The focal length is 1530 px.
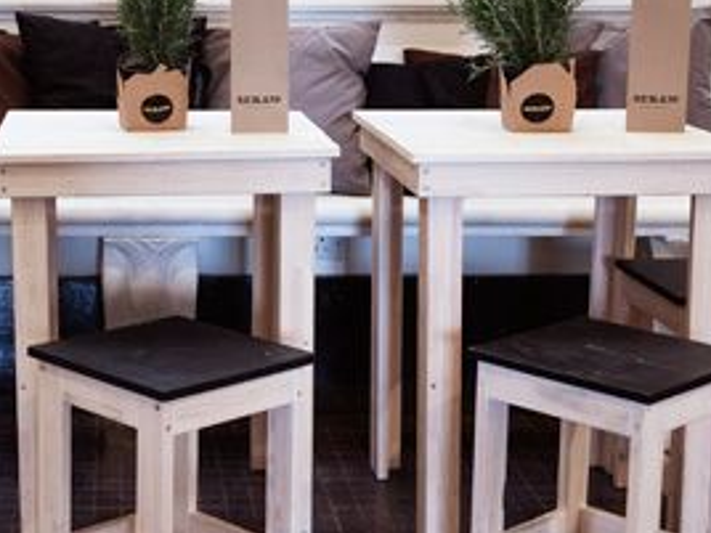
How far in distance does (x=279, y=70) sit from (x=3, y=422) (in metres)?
1.31

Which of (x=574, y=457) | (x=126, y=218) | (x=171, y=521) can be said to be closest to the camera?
(x=171, y=521)

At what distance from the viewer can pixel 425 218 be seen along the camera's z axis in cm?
306

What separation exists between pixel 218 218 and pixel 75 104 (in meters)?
0.55

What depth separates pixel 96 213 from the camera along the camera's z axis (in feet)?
12.5

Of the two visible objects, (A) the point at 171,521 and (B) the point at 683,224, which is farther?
(B) the point at 683,224

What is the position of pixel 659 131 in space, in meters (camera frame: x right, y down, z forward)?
(0.62, -0.28, 3.29)

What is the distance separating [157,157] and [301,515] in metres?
0.72

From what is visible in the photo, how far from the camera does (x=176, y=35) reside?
310cm

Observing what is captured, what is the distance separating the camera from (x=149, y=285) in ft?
12.7

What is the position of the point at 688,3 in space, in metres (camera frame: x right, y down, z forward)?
(0.67, -0.54, 3.23)

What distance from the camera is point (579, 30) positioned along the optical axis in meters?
4.25

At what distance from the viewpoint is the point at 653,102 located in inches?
129

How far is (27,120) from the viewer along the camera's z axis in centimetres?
326

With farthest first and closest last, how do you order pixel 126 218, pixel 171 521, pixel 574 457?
pixel 126 218, pixel 574 457, pixel 171 521

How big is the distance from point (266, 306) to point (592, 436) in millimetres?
863

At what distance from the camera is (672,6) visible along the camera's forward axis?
322cm

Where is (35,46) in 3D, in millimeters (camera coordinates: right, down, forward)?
(-859, -594, 4050)

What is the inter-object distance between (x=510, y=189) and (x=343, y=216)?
0.88m

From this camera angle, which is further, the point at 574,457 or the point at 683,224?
the point at 683,224

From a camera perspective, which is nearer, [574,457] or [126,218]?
[574,457]

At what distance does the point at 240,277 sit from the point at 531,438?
2.73 ft

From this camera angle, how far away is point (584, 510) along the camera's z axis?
3063mm
